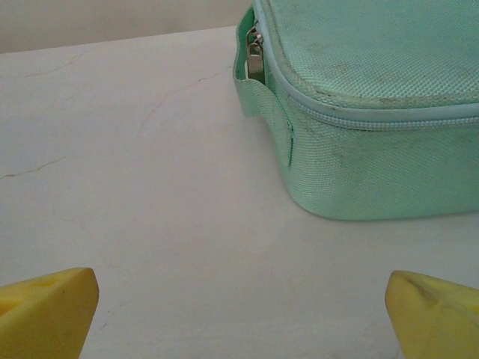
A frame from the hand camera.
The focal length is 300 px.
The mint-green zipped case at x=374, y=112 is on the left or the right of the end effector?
right
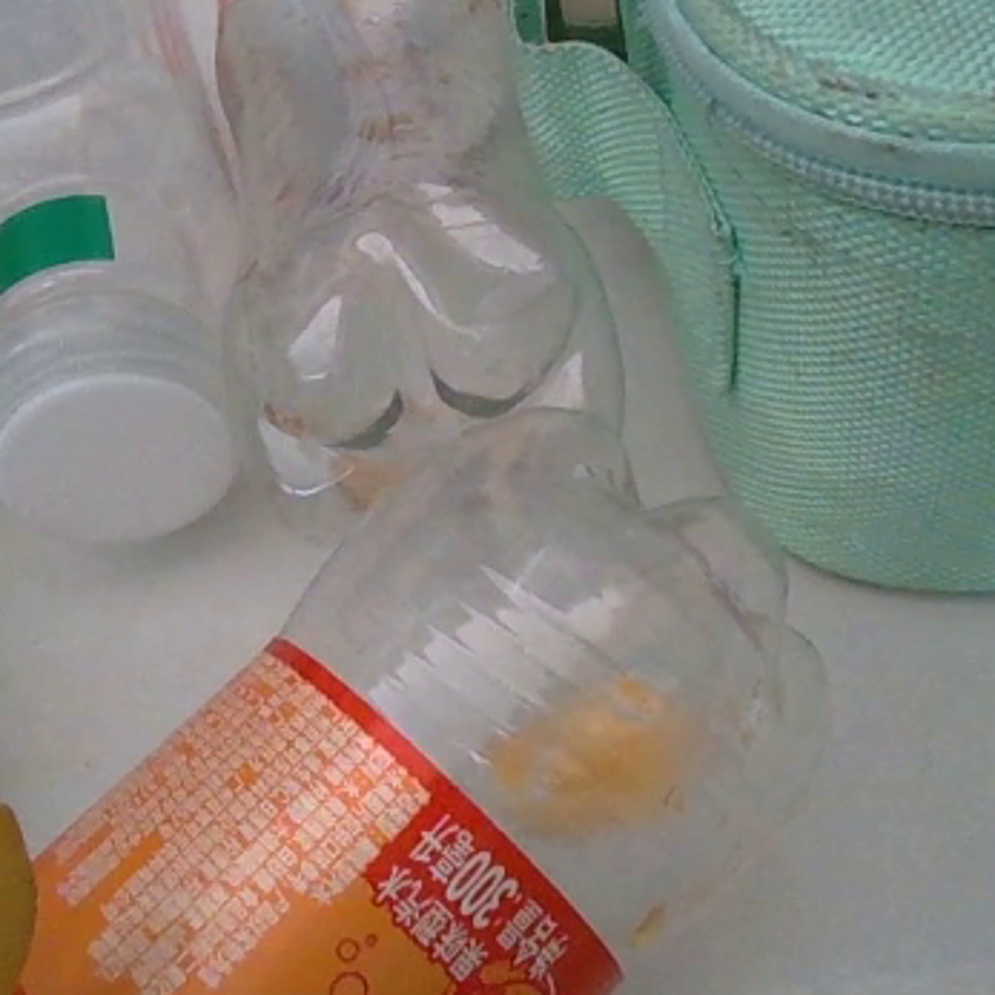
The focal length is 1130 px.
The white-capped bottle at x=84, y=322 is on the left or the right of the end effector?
left
